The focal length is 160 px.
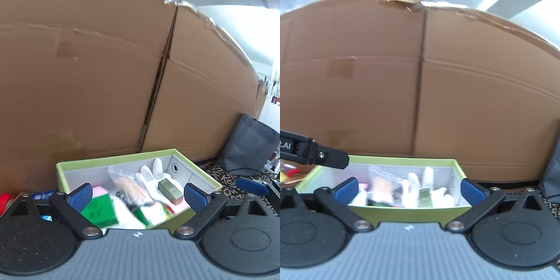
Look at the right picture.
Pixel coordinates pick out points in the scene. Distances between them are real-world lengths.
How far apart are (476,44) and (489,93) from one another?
0.109m

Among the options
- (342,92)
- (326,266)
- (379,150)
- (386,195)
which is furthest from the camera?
(379,150)

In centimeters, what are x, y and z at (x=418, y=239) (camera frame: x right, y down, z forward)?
(0.0, 3.6, 5.1)

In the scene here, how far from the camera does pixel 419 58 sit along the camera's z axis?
0.939ft

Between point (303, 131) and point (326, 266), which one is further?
point (303, 131)

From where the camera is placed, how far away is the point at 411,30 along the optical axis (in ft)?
0.876

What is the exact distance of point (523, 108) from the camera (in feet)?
1.055

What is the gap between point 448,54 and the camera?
0.280m

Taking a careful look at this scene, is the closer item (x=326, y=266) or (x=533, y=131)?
(x=326, y=266)

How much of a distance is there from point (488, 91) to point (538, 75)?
0.558 feet

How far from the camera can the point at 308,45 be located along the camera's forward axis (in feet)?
0.791

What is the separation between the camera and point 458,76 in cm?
29.4

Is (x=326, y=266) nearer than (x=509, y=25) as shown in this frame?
Yes

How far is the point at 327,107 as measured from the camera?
0.944ft

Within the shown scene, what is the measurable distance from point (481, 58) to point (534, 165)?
1.081ft

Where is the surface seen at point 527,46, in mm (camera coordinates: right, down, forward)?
(270, -229, 280)

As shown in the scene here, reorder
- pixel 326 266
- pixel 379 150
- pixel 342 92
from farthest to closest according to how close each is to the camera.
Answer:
pixel 379 150, pixel 342 92, pixel 326 266

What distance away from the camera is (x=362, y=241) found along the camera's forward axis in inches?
1.85

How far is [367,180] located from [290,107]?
0.248 metres

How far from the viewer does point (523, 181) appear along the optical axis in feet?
1.243

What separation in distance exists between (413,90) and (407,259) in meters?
0.296

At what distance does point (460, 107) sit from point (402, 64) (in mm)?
142

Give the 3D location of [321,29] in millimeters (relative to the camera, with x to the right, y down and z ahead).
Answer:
(-209, -244, 236)
